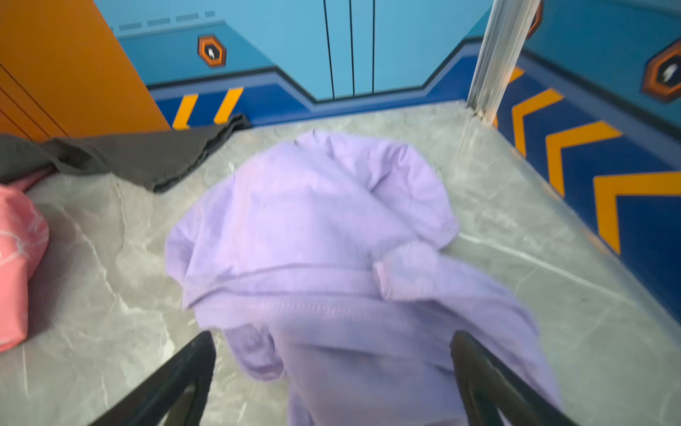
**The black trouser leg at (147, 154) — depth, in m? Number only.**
0.395

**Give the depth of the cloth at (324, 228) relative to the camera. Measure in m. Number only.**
0.168

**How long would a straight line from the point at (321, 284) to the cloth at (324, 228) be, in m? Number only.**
0.038

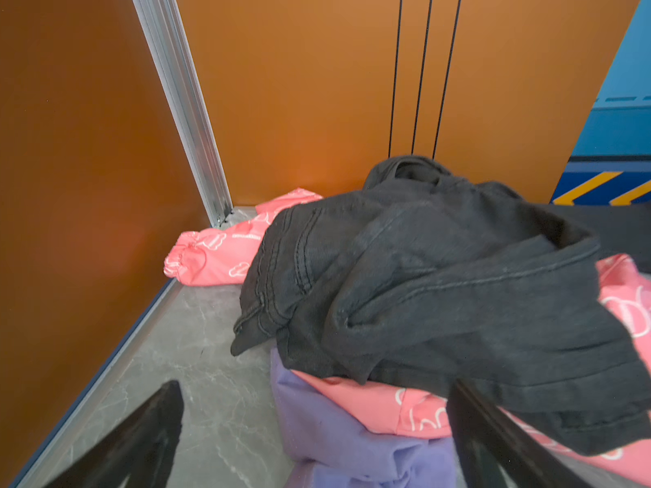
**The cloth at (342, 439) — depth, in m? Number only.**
0.196

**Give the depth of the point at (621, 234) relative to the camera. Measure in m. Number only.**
0.403

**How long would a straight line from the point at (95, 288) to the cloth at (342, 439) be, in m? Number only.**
0.331

